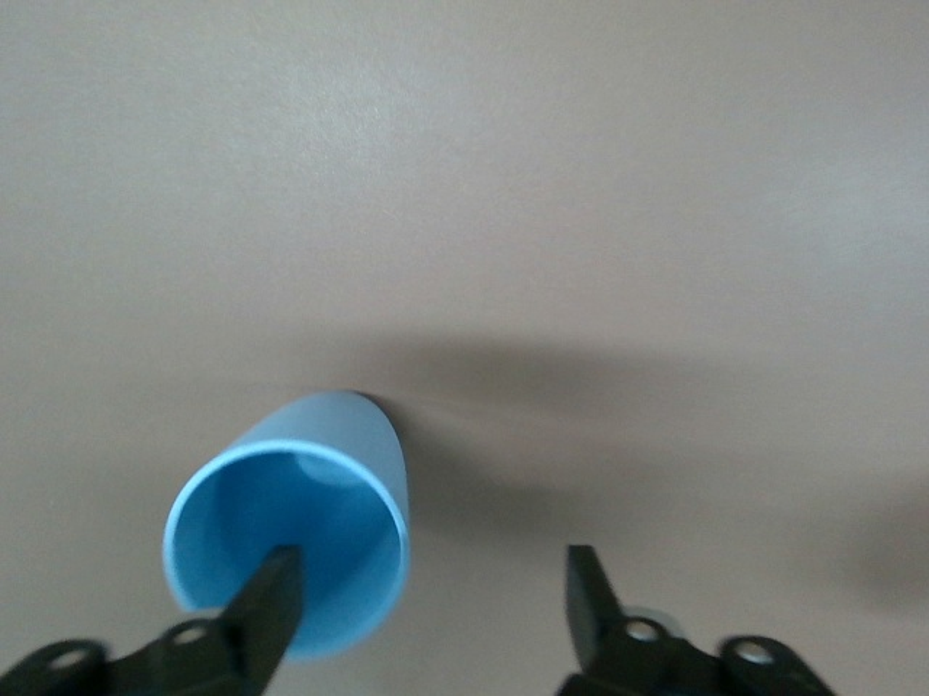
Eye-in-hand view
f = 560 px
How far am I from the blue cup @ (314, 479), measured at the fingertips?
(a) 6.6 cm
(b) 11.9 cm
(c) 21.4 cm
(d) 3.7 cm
b
